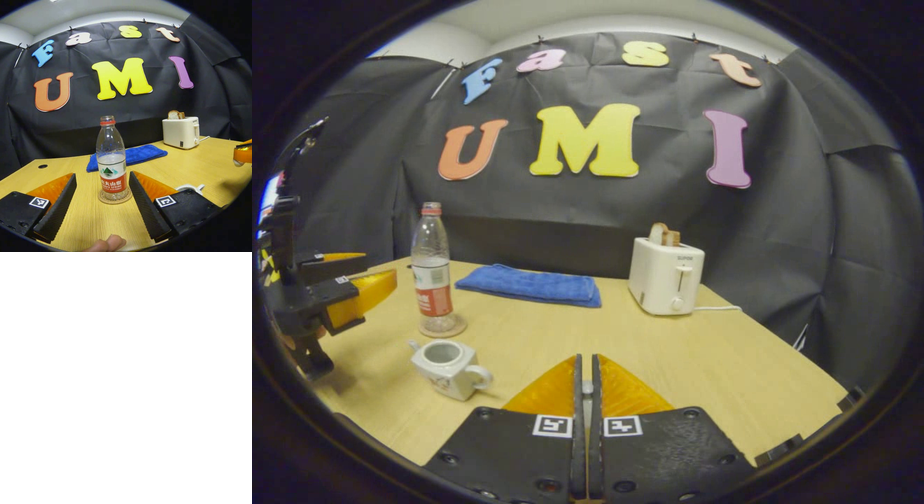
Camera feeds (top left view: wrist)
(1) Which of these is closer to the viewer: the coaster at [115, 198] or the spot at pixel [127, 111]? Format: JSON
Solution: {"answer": "coaster at [115, 198]"}
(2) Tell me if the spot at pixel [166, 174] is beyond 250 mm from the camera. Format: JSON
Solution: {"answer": true}
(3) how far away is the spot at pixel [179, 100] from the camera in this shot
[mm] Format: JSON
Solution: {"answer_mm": 694}
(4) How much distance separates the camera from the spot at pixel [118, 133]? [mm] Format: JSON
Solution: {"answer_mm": 224}
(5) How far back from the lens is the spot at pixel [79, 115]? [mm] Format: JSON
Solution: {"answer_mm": 619}
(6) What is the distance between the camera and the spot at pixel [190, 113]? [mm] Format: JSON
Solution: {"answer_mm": 729}
